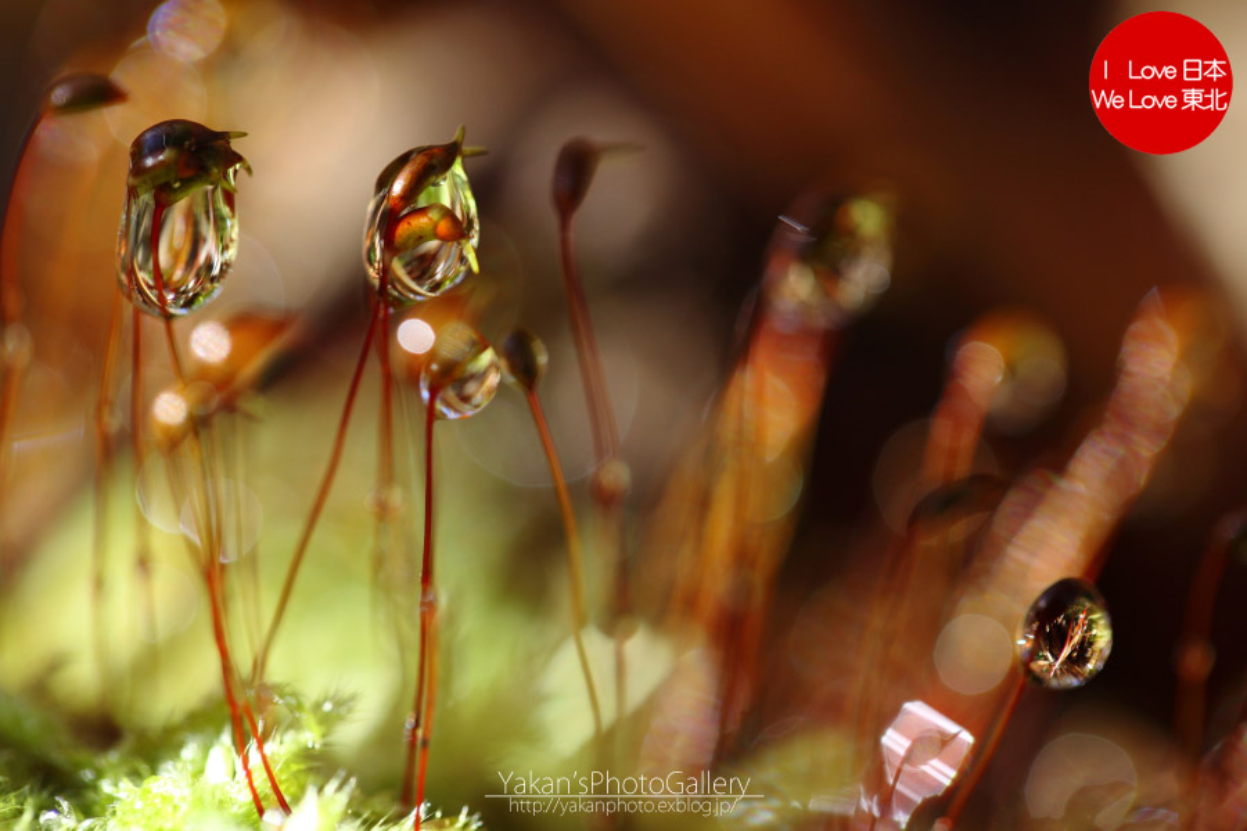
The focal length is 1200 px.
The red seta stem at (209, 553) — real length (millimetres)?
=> 11 millimetres
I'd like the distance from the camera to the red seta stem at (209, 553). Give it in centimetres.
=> 2.2 centimetres
